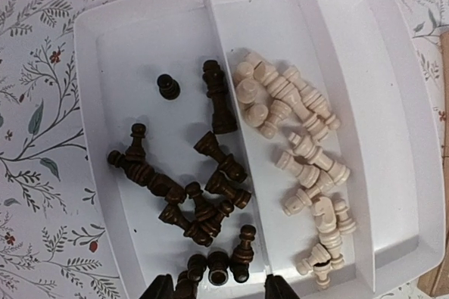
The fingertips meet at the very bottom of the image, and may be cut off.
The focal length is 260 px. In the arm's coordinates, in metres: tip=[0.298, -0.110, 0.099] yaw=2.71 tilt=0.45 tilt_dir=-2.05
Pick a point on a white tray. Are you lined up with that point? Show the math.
White tray: pixel (307, 23)
Going straight down, the gripper lands at: (217, 229)
Error right in the picture ≈ 0.078 m
Error up in the picture ≈ 0.164 m
Picture right, in the arm's axes = (cos(yaw), sin(yaw)) = (cos(2.71), sin(2.71)) = (-0.908, 0.418)
Picture up, in the arm's axes = (-sin(yaw), cos(yaw)) = (-0.418, -0.908)
Move = error right × picture right + error up × picture up = 0.078 × (-0.908, 0.418) + 0.164 × (-0.418, -0.908) = (-0.139, -0.116) m
Target = tip + move = (0.298, -0.110) + (-0.139, -0.116) = (0.159, -0.226) m
Length of the move = √((-0.139)² + (-0.116)²) = 0.181 m
Lined up (within 0.02 m)? 0.181 ≥ 0.02, so no
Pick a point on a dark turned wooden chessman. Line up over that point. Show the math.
Dark turned wooden chessman: pixel (207, 146)
Going straight down, the gripper lands at: (217, 229)
Error right in the picture ≈ -0.006 m
Error up in the picture ≈ 0.059 m
Picture right, in the arm's axes = (cos(yaw), sin(yaw)) = (cos(2.71), sin(2.71)) = (-0.908, 0.418)
Picture up, in the arm's axes = (-sin(yaw), cos(yaw)) = (-0.418, -0.908)
Move = error right × picture right + error up × picture up = -0.006 × (-0.908, 0.418) + 0.059 × (-0.418, -0.908) = (-0.019, -0.056) m
Target = tip + move = (0.298, -0.110) + (-0.019, -0.056) = (0.279, -0.166) m
Length of the move = √((-0.019)² + (-0.056)²) = 0.059 m
Lined up before moving (within 0.02 m)? 0.059 ≥ 0.02, so no
